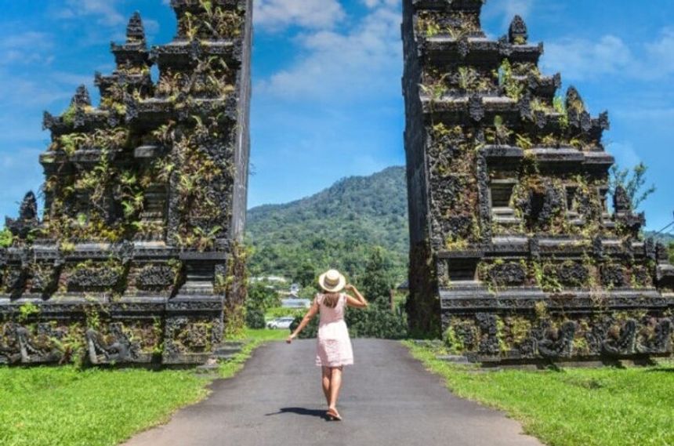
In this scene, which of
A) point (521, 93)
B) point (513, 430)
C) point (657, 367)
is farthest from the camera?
point (521, 93)

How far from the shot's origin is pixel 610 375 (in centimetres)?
1146

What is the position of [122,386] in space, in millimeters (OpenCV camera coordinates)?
(-3964, 3029, 9656)

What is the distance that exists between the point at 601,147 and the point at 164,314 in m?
16.1

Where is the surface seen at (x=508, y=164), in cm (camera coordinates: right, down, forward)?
(510, -173, 1554)

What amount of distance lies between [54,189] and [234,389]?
10704 mm

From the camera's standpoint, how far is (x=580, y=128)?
1853cm

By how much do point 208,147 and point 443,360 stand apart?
26.7 feet

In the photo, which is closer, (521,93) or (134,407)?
(134,407)

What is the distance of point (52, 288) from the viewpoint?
13664 mm

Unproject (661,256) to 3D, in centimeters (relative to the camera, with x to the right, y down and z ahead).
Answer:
(957, 99, 1538)

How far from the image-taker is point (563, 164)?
57.6 feet

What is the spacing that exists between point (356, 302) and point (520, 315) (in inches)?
302

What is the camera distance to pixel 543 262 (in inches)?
558

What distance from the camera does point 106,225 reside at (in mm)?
14883

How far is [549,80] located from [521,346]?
1272 cm

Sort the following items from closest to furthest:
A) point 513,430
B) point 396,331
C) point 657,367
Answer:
point 513,430
point 657,367
point 396,331

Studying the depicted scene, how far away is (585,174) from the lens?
18.3 m

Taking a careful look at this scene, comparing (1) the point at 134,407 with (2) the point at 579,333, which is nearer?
(1) the point at 134,407

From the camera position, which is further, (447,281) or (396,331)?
(396,331)

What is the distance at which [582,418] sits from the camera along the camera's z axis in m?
6.87

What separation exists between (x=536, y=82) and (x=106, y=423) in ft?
65.3

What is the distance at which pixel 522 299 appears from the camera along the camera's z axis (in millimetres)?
13406
